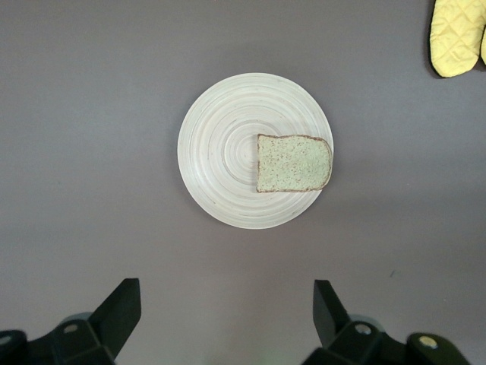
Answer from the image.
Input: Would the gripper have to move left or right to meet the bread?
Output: Going by the photo, right.
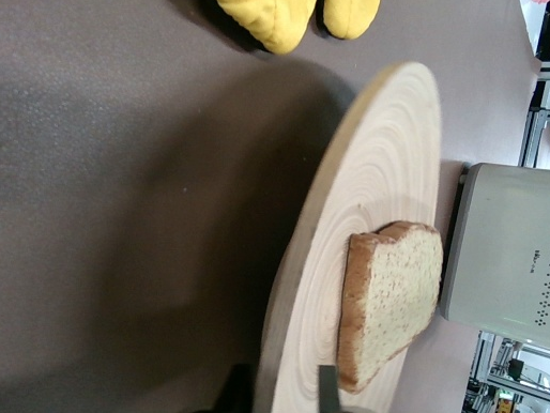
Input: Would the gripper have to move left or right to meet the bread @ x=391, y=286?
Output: Going by the photo, right.
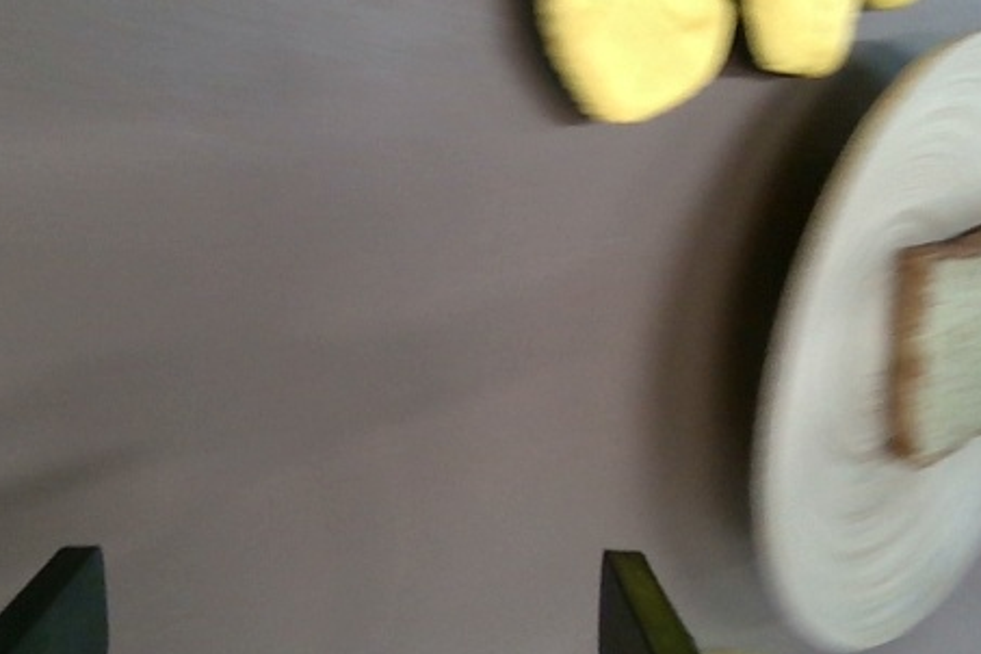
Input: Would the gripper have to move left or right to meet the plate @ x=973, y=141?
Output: Going by the photo, right.
